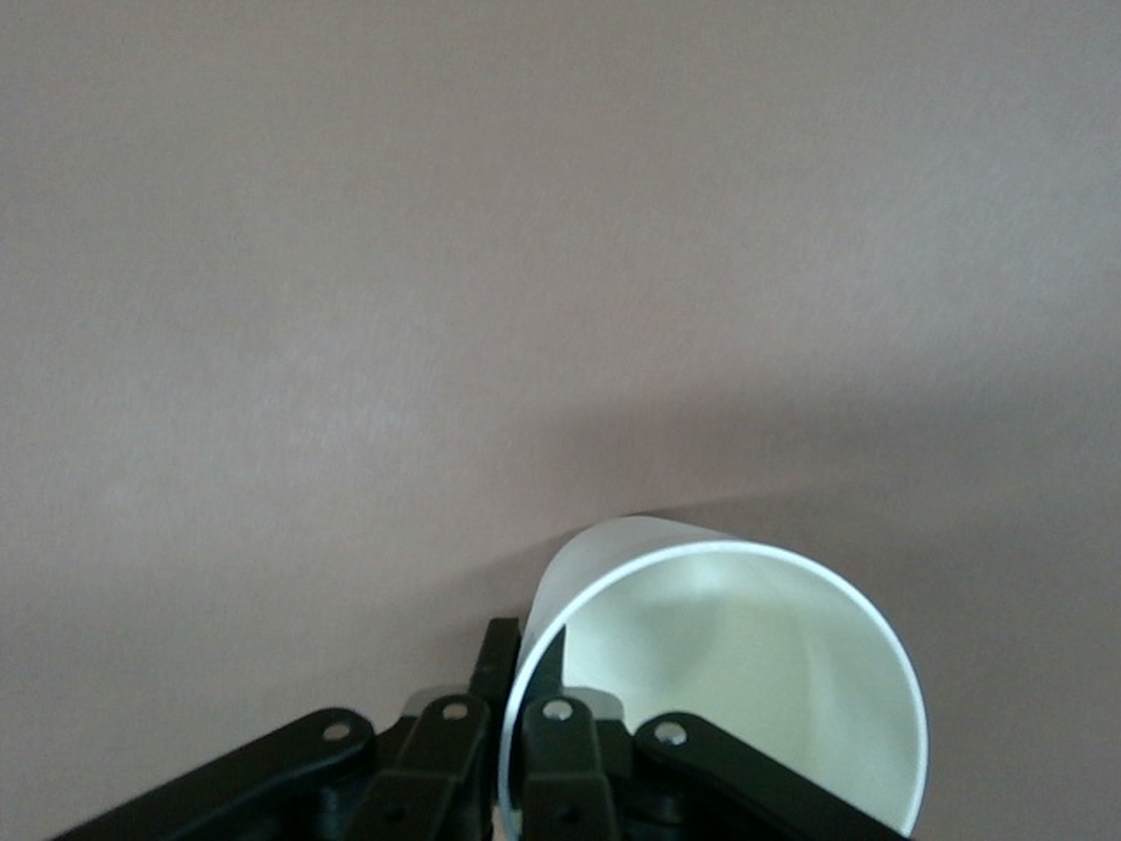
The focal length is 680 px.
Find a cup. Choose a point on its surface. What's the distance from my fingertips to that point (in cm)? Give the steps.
Where the fingertips would meet: at (523, 684), depth ≈ 16.4 cm
Cup: at (683, 617), depth ≈ 20.0 cm
Forward = object depth − fingertip depth = 20.0 − 16.4 = 3.6 cm
Right of the fingertips ≈ 4.5 cm
Down from the fingertips ≈ -0.6 cm
Total distance = √(forward² + right² + down²) = √(3.6² + 4.5² + (-0.6)²) = 5.8 cm
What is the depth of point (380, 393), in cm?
20.2
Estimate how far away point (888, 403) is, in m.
0.202
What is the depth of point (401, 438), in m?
0.202
